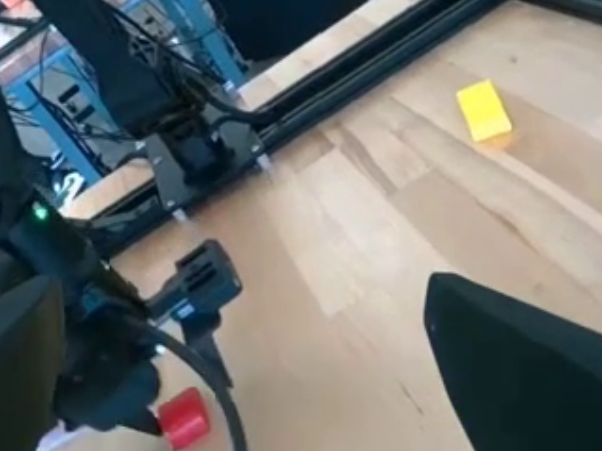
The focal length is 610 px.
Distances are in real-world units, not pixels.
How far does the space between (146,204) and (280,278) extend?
0.711 ft

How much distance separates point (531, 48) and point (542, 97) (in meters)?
0.08

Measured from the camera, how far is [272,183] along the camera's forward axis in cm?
62.6

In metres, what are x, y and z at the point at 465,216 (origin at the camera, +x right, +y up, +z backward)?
(0.119, 0.008, -0.483)

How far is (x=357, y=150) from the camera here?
601 millimetres

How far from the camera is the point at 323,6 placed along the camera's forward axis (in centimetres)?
249.0

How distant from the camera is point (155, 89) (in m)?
0.57

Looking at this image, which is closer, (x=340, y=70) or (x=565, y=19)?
(x=565, y=19)

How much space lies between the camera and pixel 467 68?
61.5 centimetres

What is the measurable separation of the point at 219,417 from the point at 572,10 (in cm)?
47.7

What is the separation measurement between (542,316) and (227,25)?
2.75 metres

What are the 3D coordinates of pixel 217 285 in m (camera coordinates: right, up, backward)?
(-0.052, -0.037, -0.371)

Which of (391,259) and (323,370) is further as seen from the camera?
(391,259)

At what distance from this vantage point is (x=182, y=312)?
1.238ft

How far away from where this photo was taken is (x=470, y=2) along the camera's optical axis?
66.4cm

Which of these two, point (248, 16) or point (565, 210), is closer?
point (565, 210)

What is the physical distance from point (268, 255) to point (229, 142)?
17.2 cm

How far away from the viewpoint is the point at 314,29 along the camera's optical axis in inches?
101.10

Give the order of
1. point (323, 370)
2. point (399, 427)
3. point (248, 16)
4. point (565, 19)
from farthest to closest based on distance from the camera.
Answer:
point (248, 16)
point (565, 19)
point (323, 370)
point (399, 427)

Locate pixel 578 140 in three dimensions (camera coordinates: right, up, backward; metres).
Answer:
(0.202, 0.064, -0.488)

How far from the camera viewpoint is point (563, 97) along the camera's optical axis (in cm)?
52.8

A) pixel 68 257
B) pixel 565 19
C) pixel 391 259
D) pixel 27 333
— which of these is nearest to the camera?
pixel 27 333

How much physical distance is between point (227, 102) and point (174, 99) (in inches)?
3.11
